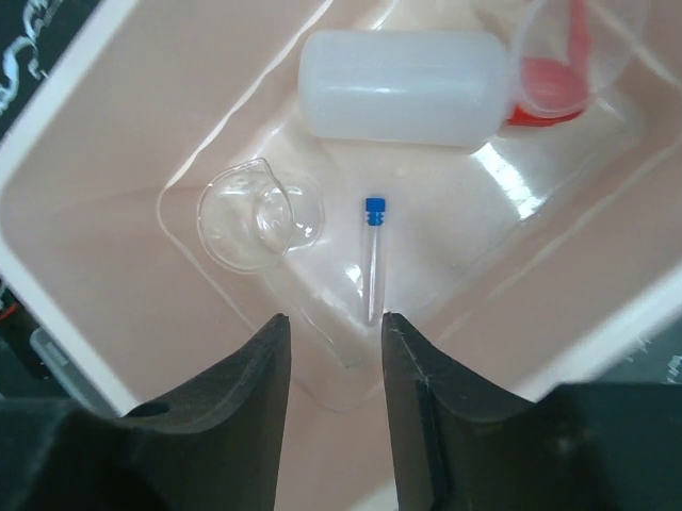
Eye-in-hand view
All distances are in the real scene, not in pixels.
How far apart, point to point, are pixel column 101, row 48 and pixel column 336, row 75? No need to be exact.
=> 113 mm
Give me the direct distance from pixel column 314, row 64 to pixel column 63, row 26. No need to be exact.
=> 222 mm
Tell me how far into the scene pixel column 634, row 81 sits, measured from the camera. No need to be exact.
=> 238 mm
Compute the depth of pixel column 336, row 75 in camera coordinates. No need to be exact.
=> 243 mm
